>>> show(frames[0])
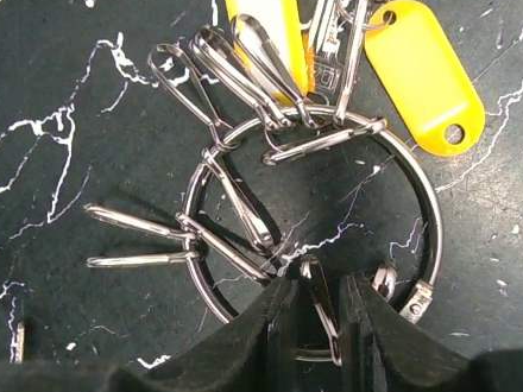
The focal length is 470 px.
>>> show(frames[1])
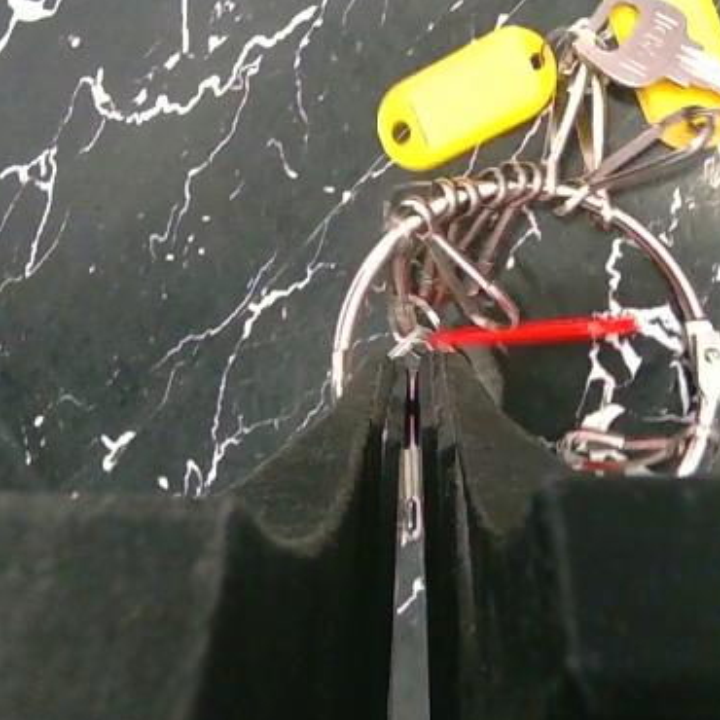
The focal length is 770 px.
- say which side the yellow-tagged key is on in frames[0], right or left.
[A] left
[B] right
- B
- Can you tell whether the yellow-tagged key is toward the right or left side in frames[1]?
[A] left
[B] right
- B
